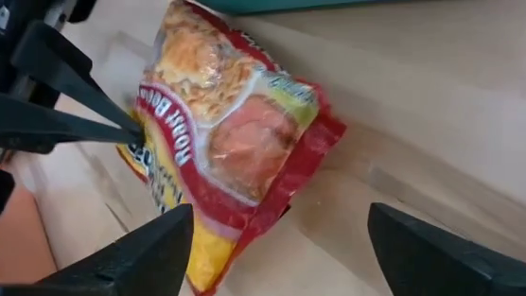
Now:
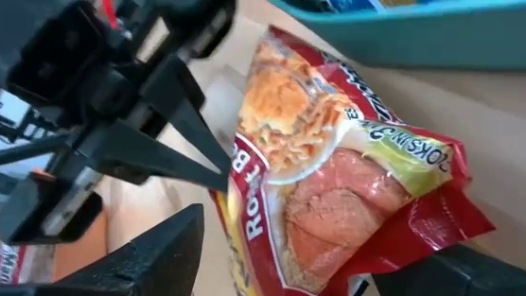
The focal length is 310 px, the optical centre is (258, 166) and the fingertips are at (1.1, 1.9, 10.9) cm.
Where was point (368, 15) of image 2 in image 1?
out of view
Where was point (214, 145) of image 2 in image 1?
[107, 103]
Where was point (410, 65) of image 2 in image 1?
[266, 10]
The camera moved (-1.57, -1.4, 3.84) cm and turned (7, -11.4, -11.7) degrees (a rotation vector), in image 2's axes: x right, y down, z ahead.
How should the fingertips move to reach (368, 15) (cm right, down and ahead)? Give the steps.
In image 1: out of view, so can't triangulate
Estimated depth ≈ 10.7 cm
Right of the camera = (x − centre x) × depth ÷ focal length = (368 − 258) × 10.7 ÷ 310 = 3.8 cm
Down from the camera = (y − centre y) × depth ÷ focal length = (15 − 166) × 10.7 ÷ 310 = -5.2 cm
From the fingertips = (right, down, depth) − fingertips = (3.8, -5.2, 10.7) − (1.1, 1.9, 10.9) = (2.7, -7.1, -0.2) cm
If I closed now, would that point be between the fingertips? no
